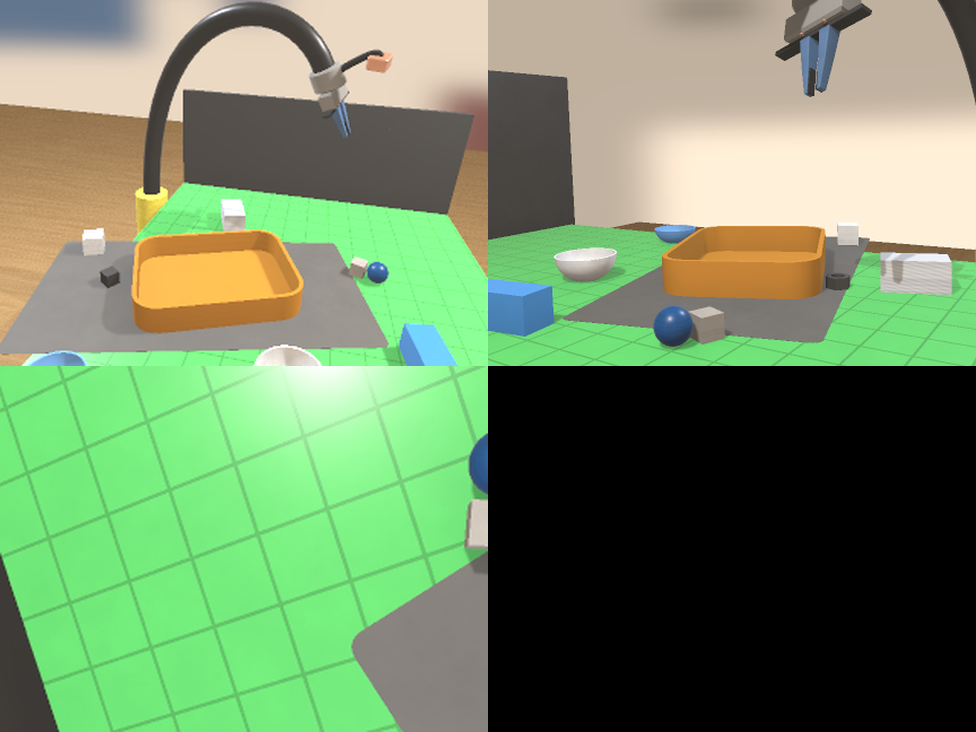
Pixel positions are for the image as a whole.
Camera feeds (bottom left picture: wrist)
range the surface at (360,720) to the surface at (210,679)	11.9 cm
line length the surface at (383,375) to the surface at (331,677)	21.7 cm
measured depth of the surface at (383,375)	40.6 cm
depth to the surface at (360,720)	39.3 cm
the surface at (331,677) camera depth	40.1 cm
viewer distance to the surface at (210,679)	42.8 cm
